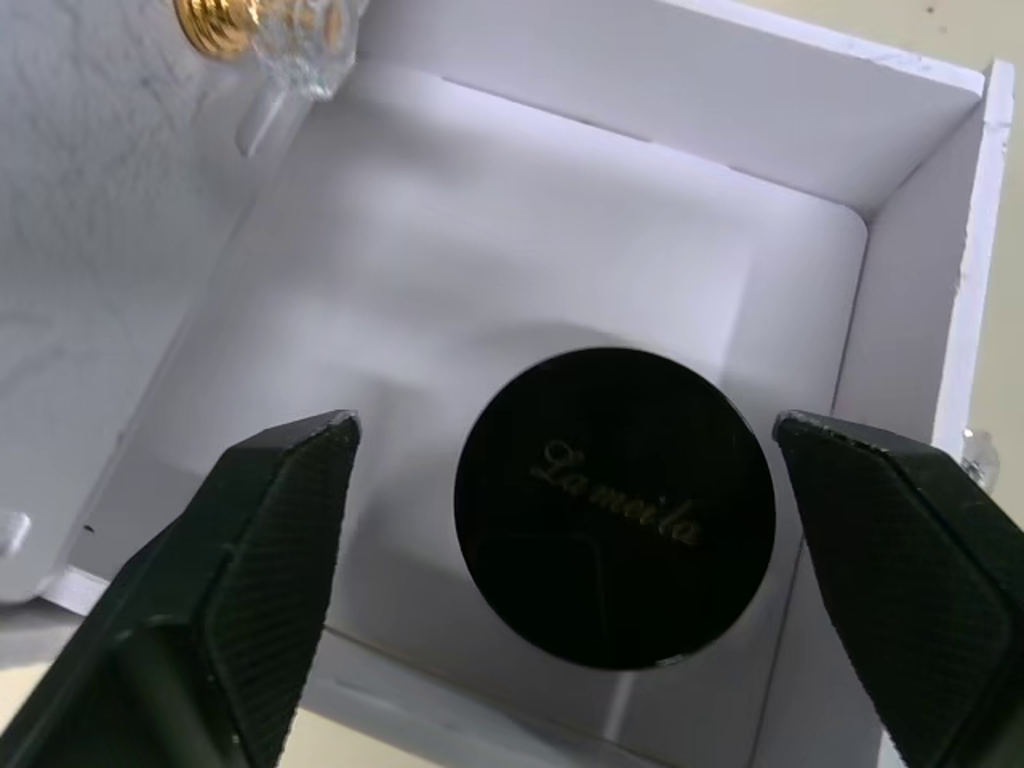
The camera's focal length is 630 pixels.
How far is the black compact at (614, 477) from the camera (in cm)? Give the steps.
Physical size ≈ 4.2 cm
Opposite edges: (614, 349), (614, 669)
Apparent size = 669 − 349 = 320 px
Depth = focal length × physical size ÷ apparent size = 630 × 4.2 ÷ 320 = 8.3 cm
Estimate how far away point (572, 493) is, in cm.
8.4
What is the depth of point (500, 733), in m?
0.088
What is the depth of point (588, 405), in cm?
8.8
